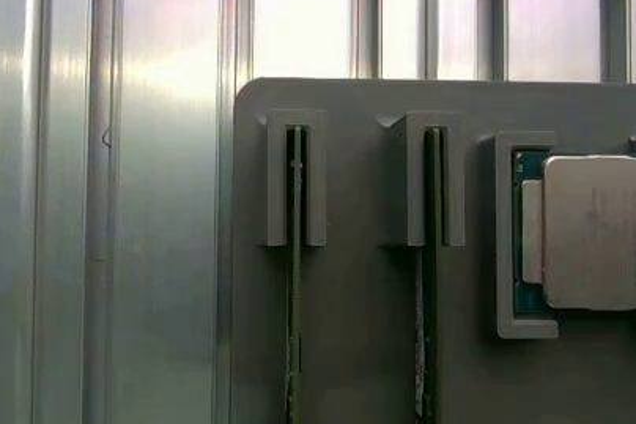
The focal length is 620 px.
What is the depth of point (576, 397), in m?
0.18
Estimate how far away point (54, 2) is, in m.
0.19
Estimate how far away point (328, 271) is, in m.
0.18
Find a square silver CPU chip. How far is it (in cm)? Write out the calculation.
Pixel: (608, 212)
Edges: (609, 156), (609, 309)
Size in pixels = 309 - 156 = 153 px
True size ≈ 4.2 cm
Distance from the camera = focal length * true size / size in pixels = 620 * 4.2 / 153 = 17.0 cm
